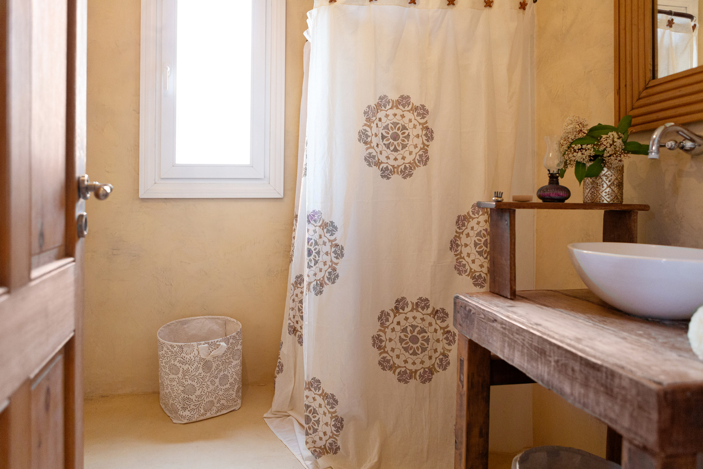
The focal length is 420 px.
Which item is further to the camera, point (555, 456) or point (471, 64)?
point (471, 64)

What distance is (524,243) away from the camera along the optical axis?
1533mm

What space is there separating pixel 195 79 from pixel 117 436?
152 cm

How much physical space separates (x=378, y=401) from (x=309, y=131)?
3.22 ft

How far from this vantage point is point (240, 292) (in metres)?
1.97

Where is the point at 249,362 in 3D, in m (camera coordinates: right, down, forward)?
(-0.49, 0.61, 2.00)

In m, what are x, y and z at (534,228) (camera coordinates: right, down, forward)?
(0.68, -0.02, 1.55)

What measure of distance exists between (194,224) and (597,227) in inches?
63.0

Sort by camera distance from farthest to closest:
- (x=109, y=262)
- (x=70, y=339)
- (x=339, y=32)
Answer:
(x=109, y=262), (x=339, y=32), (x=70, y=339)

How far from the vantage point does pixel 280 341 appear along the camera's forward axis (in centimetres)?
200

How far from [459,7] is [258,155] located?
3.36ft

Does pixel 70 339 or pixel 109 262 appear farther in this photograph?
pixel 109 262

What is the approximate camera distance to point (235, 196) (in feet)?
6.27

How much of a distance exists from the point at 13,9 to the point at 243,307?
1.58 m

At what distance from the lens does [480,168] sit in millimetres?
1440

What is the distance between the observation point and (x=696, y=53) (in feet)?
3.13

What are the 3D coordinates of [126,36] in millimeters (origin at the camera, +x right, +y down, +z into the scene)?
(-982, -862, 1827)

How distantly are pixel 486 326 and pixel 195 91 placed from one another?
167 cm

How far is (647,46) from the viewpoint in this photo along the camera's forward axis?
3.55 ft

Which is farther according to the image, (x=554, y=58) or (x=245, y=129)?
(x=245, y=129)

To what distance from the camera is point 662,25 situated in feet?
3.42

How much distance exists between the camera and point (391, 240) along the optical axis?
145 cm

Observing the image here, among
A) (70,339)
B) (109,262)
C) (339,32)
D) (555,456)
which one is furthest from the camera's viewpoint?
(109,262)
